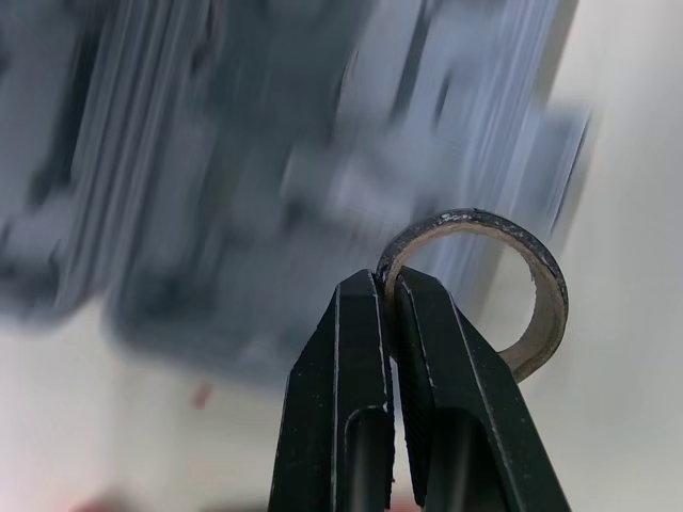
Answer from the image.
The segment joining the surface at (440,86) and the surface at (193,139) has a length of 8.6 cm.
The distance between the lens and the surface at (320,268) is 15.3 cm.
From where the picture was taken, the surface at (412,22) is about 14.2 cm away.
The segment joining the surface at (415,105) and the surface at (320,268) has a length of 6.7 cm.
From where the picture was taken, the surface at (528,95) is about 14.5 cm away.
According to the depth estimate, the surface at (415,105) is 14.6 cm from the camera.
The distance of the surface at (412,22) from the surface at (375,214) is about 6.7 cm.
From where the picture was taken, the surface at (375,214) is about 15.0 cm away.
